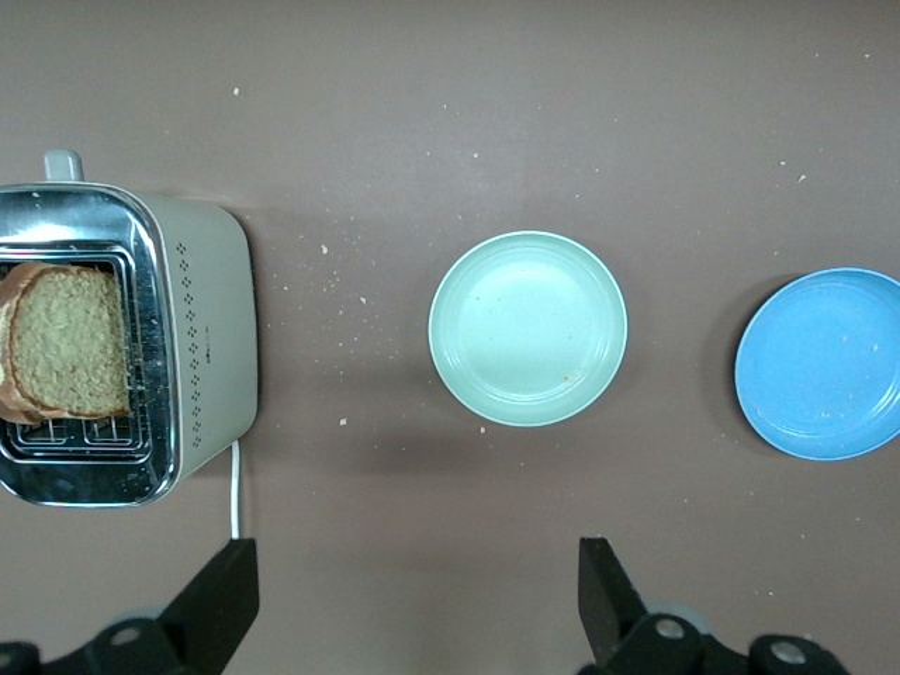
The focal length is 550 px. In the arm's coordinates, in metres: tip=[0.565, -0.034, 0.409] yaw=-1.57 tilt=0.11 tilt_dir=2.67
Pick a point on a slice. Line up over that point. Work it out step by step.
Slice: at (63, 369)
Where the gripper would land: (465, 329)
Gap right in the picture ~ -0.268 m
Gap up in the picture ~ 0.011 m (measured in the arm's xy plane; from this camera angle, the point appears below the landing spot)
Picture right, in the arm's axes = (cos(yaw), sin(yaw)) = (cos(-1.57), sin(-1.57)) = (0.001, -1.000)
Picture up, in the arm's axes = (-sin(yaw), cos(yaw)) = (1.000, 0.001)
Move = gap right * picture right + gap up * picture up = -0.268 * (0.001, -1.000) + 0.011 * (1.000, 0.001) = (0.011, 0.268) m
Goal = tip + move = (0.565, -0.034) + (0.011, 0.268) = (0.576, 0.234) m
Length of the move = sqrt(0.011**2 + 0.268**2) = 0.268 m
Lined up already (within 0.02 m)? 0.268 >= 0.02, so no
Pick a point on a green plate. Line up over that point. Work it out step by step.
Green plate: at (529, 319)
Where the gripper would land: (465, 329)
Gap right in the picture ~ 0.066 m
Gap up in the picture ~ 0.008 m
Picture right, in the arm's axes = (cos(yaw), sin(yaw)) = (cos(-1.57), sin(-1.57)) = (0.001, -1.000)
Picture up, in the arm's axes = (-sin(yaw), cos(yaw)) = (1.000, 0.001)
Move = gap right * picture right + gap up * picture up = 0.066 * (0.001, -1.000) + 0.008 * (1.000, 0.001) = (0.008, -0.066) m
Goal = tip + move = (0.565, -0.034) + (0.008, -0.066) = (0.573, -0.100) m
Length of the move = sqrt(0.008**2 + (-0.066)**2) = 0.066 m
Lined up already (within 0.02 m)? 0.066 >= 0.02, so no
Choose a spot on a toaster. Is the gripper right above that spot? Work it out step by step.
Toaster: at (176, 253)
Where the gripper would land: (465, 329)
Gap right in the picture ~ -0.214 m
Gap up in the picture ~ 0.086 m
Picture right, in the arm's axes = (cos(yaw), sin(yaw)) = (cos(-1.57), sin(-1.57)) = (0.001, -1.000)
Picture up, in the arm's axes = (-sin(yaw), cos(yaw)) = (1.000, 0.001)
Move = gap right * picture right + gap up * picture up = -0.214 * (0.001, -1.000) + 0.086 * (1.000, 0.001) = (0.086, 0.214) m
Goal = tip + move = (0.565, -0.034) + (0.086, 0.214) = (0.651, 0.180) m
Length of the move = sqrt(0.086**2 + 0.214**2) = 0.231 m
Lined up (within 0.02 m)? 0.231 >= 0.02, so no
